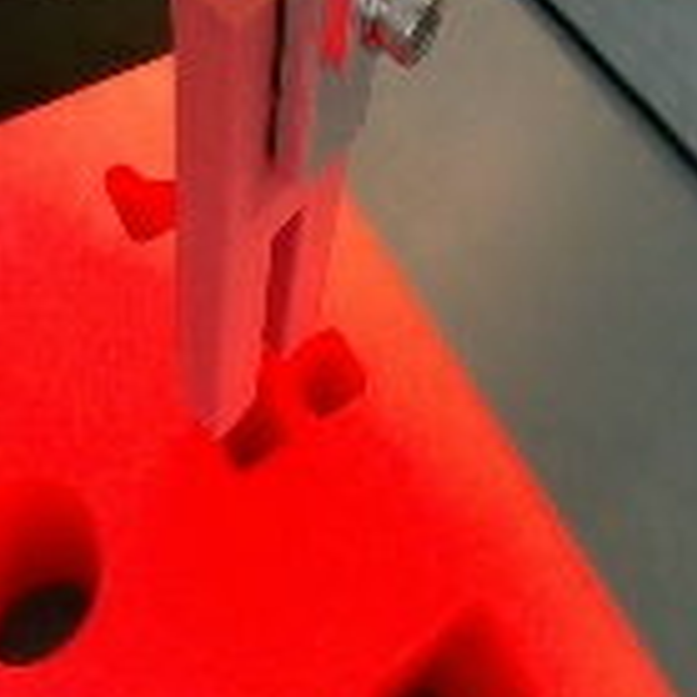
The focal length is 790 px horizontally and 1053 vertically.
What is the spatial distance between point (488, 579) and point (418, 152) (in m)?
0.17

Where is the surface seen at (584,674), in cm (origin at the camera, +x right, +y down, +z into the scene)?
(5.4, 5.6, 20.0)

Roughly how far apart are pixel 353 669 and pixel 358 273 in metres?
0.09

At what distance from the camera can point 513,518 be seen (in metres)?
0.21

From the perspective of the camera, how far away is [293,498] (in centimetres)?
20.3

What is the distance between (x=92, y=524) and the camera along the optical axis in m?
0.19

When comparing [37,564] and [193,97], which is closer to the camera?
[193,97]

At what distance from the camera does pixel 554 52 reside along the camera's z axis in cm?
38.5

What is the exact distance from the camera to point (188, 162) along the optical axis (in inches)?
5.42

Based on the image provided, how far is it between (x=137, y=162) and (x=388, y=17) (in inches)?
6.01

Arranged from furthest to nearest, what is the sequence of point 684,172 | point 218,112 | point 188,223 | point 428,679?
1. point 684,172
2. point 428,679
3. point 188,223
4. point 218,112

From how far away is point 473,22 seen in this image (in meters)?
0.39

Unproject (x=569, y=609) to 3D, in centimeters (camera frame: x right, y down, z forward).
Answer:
(5.2, 4.7, 20.6)

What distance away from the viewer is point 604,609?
20.8cm

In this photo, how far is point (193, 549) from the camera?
0.19 m

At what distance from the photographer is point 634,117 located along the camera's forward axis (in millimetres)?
374

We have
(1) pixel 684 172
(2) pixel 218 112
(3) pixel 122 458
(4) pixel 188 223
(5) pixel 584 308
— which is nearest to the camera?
(2) pixel 218 112

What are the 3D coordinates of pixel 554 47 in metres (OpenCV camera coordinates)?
(0.097, -0.109, 0.387)

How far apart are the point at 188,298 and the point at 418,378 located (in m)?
0.09

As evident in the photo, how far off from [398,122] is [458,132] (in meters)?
0.03

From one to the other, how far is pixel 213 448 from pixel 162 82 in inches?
4.27

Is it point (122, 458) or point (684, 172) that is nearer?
point (122, 458)

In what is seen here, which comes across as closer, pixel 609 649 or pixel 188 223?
pixel 188 223
